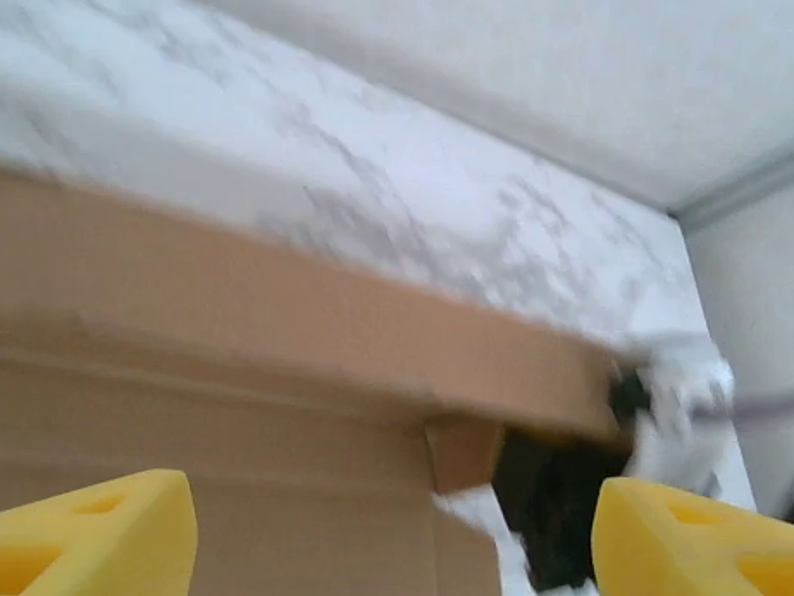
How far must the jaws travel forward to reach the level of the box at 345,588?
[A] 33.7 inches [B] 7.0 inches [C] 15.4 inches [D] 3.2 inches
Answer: B
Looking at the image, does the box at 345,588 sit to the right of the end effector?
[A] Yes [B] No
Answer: B
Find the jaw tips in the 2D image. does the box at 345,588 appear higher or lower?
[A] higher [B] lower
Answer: B
